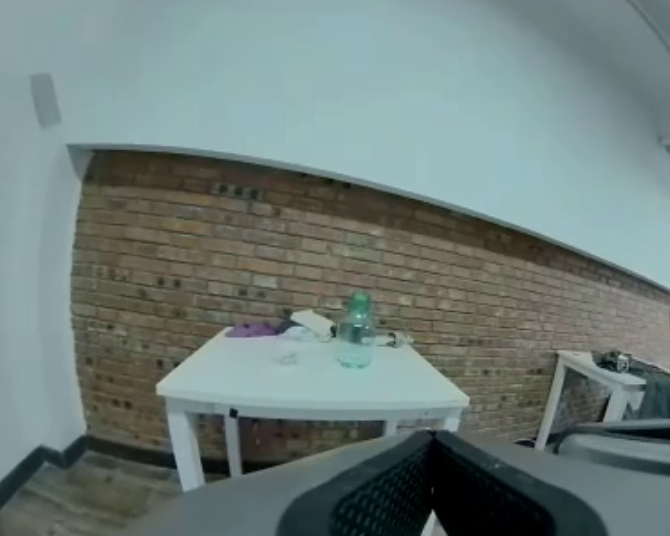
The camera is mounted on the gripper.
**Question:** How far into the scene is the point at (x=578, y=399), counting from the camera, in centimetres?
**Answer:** ~131.9 centimetres

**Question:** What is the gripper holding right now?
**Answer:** Nothing, it's empty.

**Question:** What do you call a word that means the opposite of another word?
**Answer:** A word that means the opposite of another is called an antonym.

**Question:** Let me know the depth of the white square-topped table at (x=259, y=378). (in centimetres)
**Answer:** ~71.7 centimetres

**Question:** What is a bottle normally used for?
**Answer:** A bottle is normally used for holding and pouring liquids.

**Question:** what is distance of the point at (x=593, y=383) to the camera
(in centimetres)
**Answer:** ~133.1 centimetres

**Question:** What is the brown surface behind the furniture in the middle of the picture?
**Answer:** It is a brick wall.

